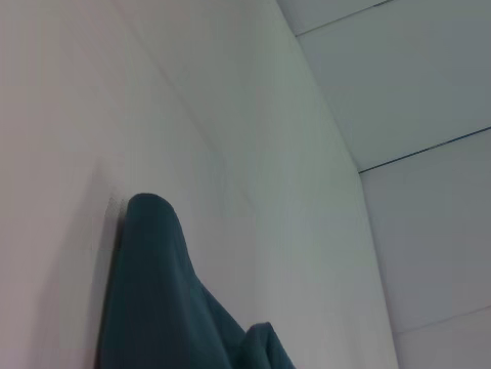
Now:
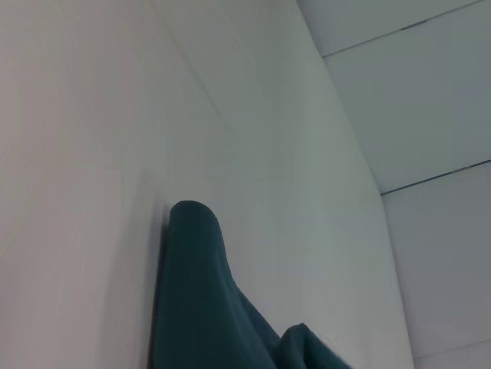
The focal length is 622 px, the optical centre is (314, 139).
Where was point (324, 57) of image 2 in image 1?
[297, 36]
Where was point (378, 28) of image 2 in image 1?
[351, 5]
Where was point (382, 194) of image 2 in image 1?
[360, 172]
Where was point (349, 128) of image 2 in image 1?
[325, 107]
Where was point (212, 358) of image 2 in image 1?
[163, 359]
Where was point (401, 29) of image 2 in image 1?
[374, 5]
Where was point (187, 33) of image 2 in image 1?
[143, 18]
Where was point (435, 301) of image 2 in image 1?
[414, 277]
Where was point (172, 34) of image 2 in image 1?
[126, 19]
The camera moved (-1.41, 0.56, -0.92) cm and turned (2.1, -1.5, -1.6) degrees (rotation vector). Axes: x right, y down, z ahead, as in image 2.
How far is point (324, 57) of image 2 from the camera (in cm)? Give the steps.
Match in image 1: (297, 36)
Lens distortion: small
With the camera's turn undone = (297, 36) rotated by (-2.1, 1.5, 1.6) degrees = (316, 59)
Disparity in x = 316 - 324 = -8 px, too small to triangulate
Depth ≈ 113.0 cm
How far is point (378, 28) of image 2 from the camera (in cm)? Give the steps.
Match in image 1: (351, 5)
Lens distortion: small
With the camera's turn undone = (351, 5) rotated by (-2.1, 1.5, 1.6) degrees = (370, 30)
Disparity in x = 370 - 378 = -8 px, too small to triangulate
Depth ≈ 109.5 cm
